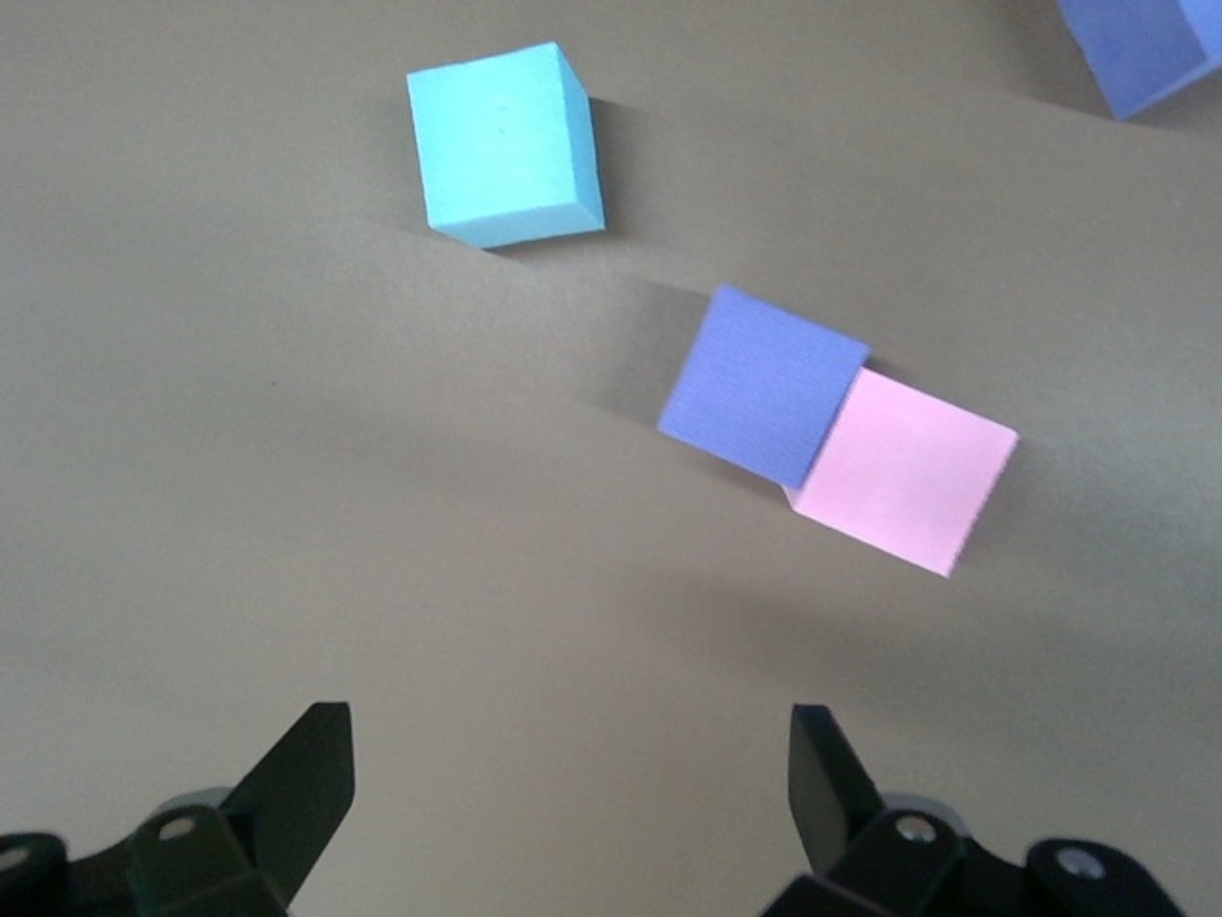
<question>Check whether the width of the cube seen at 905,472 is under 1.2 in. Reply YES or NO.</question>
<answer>NO.</answer>
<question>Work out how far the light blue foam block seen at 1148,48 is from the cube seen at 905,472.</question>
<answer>17.4 cm or so.</answer>
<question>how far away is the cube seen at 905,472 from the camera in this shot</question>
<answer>Around 27.4 cm.</answer>
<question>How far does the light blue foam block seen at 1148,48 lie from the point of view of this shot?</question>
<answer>Depth: 26.4 cm.</answer>
